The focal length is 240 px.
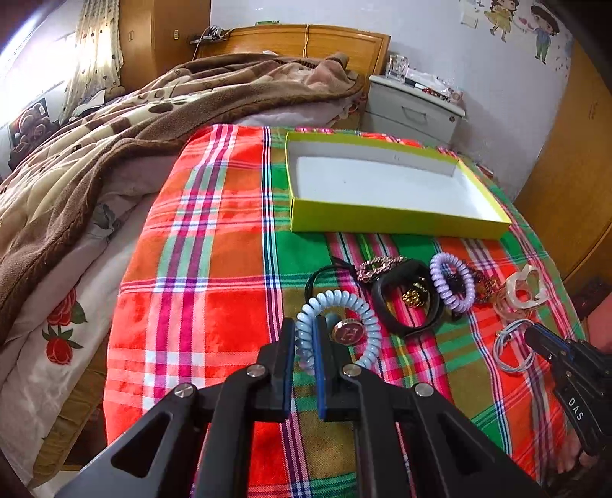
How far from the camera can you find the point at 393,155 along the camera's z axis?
0.293m

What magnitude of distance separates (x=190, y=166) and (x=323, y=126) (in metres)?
0.530

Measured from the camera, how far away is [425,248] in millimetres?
203

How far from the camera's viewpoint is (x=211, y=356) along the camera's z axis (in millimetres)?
126

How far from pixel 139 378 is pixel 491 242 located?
0.378m

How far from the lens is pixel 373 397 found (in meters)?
0.061

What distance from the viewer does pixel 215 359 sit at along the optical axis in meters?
0.126

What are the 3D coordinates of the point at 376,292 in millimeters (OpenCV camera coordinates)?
(50, 20, 154)

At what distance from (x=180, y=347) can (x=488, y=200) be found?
15.01 inches

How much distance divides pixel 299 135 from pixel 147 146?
0.858 feet

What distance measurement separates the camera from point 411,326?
0.155 metres

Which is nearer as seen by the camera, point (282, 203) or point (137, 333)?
point (137, 333)

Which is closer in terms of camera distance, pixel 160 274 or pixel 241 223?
pixel 160 274

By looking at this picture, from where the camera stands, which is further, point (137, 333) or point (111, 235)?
point (111, 235)

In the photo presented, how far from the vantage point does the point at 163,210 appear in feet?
0.658

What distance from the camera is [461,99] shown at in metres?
0.822

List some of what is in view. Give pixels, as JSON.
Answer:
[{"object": "brown blanket", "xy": [115, 145]}, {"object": "pale blue coil hair tie", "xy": [373, 331]}]

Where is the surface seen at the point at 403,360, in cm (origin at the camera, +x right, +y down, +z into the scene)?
(6.7, 6.4, 13.8)
